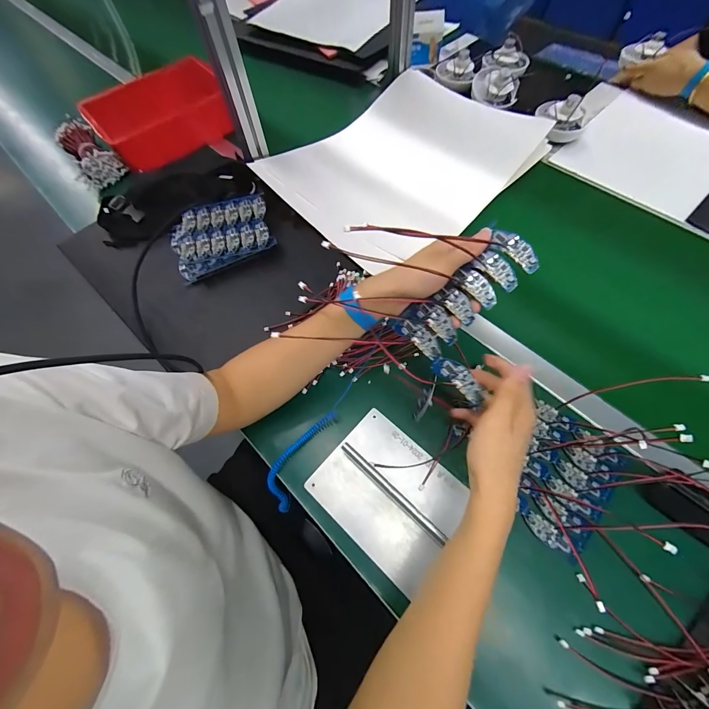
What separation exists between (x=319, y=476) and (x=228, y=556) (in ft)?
0.434

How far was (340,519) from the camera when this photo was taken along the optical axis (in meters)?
0.401

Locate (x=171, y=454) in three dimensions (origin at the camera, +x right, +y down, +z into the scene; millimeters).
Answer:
(-191, 104, 336)

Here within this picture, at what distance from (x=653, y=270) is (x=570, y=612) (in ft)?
1.677

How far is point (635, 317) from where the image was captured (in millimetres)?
488

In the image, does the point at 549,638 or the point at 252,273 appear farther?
the point at 252,273

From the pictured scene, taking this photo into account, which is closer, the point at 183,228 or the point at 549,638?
the point at 549,638

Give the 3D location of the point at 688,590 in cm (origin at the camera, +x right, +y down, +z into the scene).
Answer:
(36.6, 25.8, 35.3)

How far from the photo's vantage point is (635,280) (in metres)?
0.510

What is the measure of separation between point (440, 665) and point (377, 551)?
12.9 cm

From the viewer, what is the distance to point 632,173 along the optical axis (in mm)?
685

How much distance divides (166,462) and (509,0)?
1.720 m

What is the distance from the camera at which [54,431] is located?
0.762 feet

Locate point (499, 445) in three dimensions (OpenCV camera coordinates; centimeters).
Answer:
(13.0, 8.2, 28.8)

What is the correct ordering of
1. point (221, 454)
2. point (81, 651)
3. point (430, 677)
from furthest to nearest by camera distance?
point (221, 454), point (430, 677), point (81, 651)

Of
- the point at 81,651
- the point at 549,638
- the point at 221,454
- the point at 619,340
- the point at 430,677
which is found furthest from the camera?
the point at 221,454

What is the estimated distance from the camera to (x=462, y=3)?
3.156ft

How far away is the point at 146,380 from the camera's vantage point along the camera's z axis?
32.5 centimetres

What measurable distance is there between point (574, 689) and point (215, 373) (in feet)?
1.697

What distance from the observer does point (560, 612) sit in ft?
1.172

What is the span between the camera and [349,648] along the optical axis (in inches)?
20.64

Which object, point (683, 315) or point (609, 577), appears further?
point (683, 315)

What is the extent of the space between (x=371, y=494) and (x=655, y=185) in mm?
842
